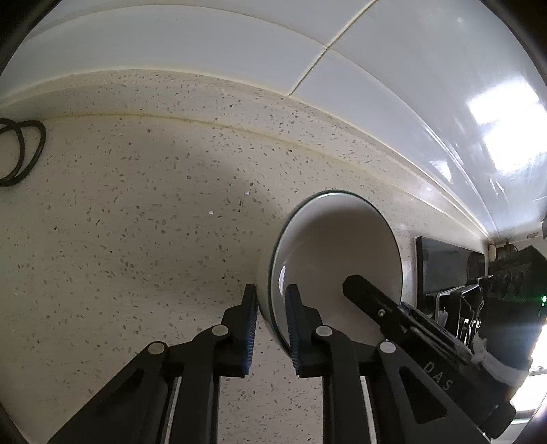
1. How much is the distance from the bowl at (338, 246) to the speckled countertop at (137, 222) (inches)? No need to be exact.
Roughly 6 in
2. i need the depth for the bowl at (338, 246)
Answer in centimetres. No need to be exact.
Roughly 15 cm
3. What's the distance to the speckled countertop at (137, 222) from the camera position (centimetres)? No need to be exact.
Roughly 12 cm
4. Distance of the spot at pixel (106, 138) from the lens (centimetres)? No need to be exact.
Roughly 11 cm
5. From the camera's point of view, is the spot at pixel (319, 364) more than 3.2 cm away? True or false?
True
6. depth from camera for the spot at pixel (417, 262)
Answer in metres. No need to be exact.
Roughly 0.24 m
